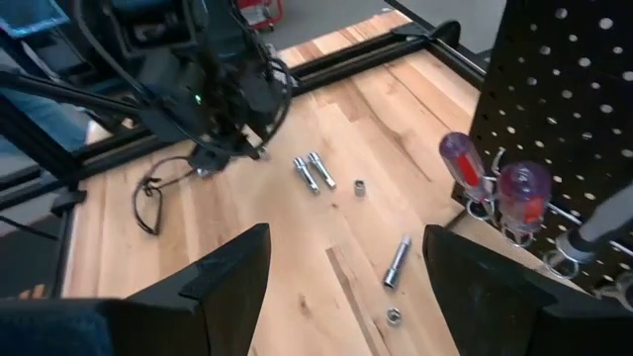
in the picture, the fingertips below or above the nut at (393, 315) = Above
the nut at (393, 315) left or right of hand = Right
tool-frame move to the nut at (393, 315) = Right by 72 mm / down by 210 mm / forward by 183 mm
